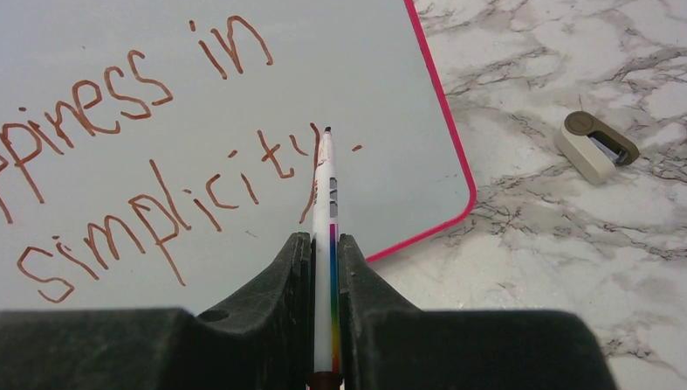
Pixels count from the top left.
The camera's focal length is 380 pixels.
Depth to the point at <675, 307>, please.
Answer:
About 29.2 cm.
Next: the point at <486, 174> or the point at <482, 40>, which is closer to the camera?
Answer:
The point at <486, 174>.
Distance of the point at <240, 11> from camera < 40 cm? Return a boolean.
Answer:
True
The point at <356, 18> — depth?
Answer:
About 26.1 cm.
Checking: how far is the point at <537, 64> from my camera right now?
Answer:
About 41.3 cm.
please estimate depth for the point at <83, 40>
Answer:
About 23.4 cm.
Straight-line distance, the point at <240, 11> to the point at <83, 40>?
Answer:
About 10.0 cm.
